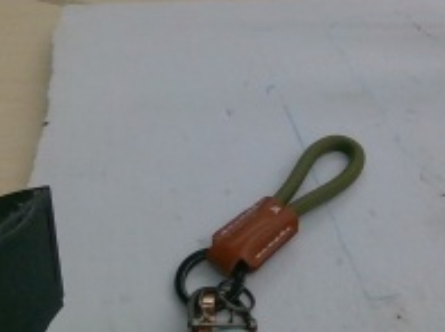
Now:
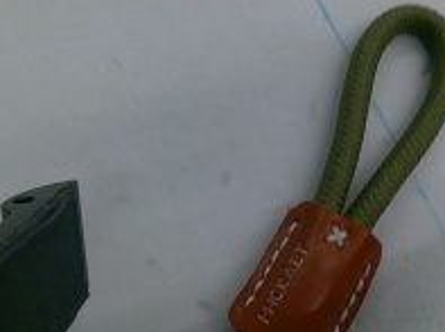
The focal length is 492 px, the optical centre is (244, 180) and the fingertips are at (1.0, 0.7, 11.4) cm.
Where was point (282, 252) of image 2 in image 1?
[245, 214]
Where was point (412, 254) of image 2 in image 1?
[320, 242]
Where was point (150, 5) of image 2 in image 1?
[210, 120]
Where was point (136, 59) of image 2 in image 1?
[196, 138]
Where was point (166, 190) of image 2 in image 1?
[195, 191]
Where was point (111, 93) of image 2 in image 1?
[180, 148]
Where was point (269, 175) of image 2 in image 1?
[251, 195]
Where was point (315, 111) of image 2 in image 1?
[281, 173]
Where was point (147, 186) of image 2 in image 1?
[186, 187]
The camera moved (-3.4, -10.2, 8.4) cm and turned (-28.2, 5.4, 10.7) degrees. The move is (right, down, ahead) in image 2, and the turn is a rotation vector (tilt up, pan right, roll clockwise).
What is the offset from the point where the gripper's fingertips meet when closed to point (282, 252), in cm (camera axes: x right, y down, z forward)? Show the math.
Same point in image 1: (245, 214)
Lens distortion: small
Corrected for the turn = (245, 214) rotated by (28.2, -5.4, -10.7) degrees = (178, -37)
Parallax in y = -37 − 252 = -289 px
Pixels from centre = -37 − 180 = -217 px
Depth = (focal length × move down − pixels from centre × move ahead) ÷ parallax = (492 × (-10.2) − (-217) × 8.4) ÷ (-289) = (-5018.4 − (-1822.8)) ÷ (-289) = -3195.6 ÷ (-289) = 11.1 cm
Right of the camera = (x − centre x) × depth ÷ focal length = (282 − 244) × 11.1 ÷ 492 = 0.9 cm
Down from the camera = (y − centre y) × depth ÷ focal length = (252 − 180) × 11.1 ÷ 492 = 1.6 cm
Offset = (right, down, depth) − fingertips = (0.9, 1.6, 11.1) − (1.0, 0.7, 11.4) = (-0.1, 0.9, -0.3) cm
Between the fingers? yes
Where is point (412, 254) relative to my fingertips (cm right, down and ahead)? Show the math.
Same point in image 1: (320, 242)
Lens distortion: small
Corrected for the turn = (320, 242) rotated by (28.2, -5.4, -10.7) degrees = (263, -19)
Parallax in y = -19 − 254 = -273 px
Pixels from centre = -19 − 180 = -199 px
Depth = (focal length × move down − pixels from centre × move ahead) ÷ parallax = (492 × (-10.2) − (-199) × 8.4) ÷ (-273) = (-5018.4 − (-1671.6)) ÷ (-273) = -3346.8 ÷ (-273) = 12.3 cm
Right of the camera = (x − centre x) × depth ÷ focal length = (412 − 244) × 12.3 ÷ 492 = 4.2 cm
Down from the camera = (y − centre y) × depth ÷ focal length = (254 − 180) × 12.3 ÷ 492 = 1.9 cm
Offset = (right, down, depth) − fingertips = (4.2, 1.9, 12.3) − (1.0, 0.7, 11.4) = (3.2, 1.2, 0.9) cm
Between the fingers? maybe
